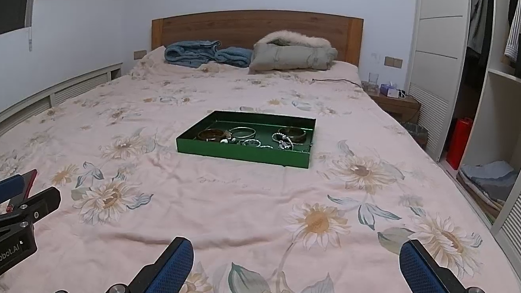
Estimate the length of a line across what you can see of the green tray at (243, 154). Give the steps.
Actual span: about 31.6 cm
Edges: (186, 130), (312, 144)
Span in pixels = sqrt((312 - 186)^2 + (144 - 130)^2) = 127 px
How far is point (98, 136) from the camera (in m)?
0.550
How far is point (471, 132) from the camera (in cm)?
118.3
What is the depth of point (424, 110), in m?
1.650
